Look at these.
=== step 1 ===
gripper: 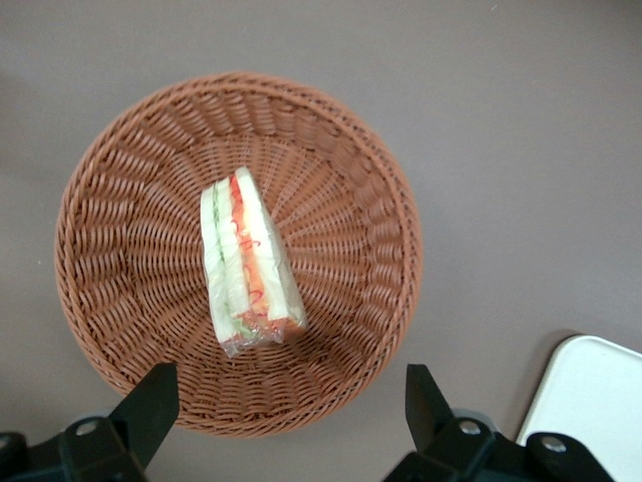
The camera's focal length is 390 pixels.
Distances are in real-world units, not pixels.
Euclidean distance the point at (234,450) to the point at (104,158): 11in
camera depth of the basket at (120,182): 13in
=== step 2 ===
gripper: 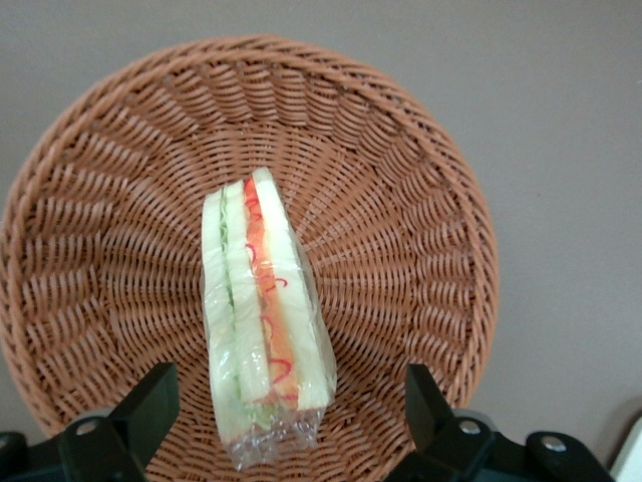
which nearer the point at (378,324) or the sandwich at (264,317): the sandwich at (264,317)
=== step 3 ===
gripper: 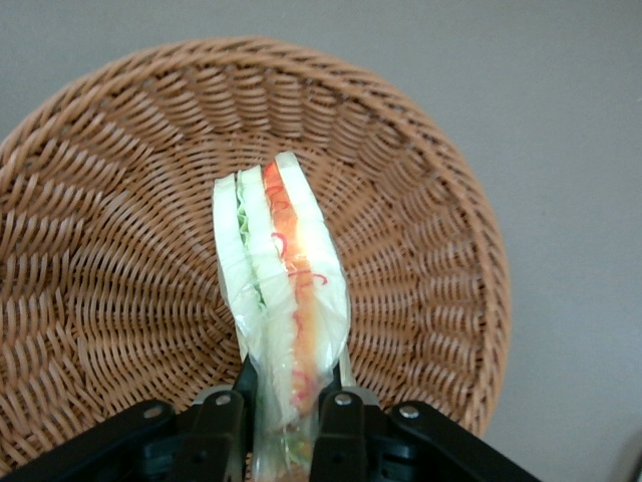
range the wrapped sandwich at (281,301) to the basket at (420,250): 5in
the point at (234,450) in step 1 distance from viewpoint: 15in
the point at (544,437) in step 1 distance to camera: 4in
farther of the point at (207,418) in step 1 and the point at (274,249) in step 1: the point at (207,418) in step 1
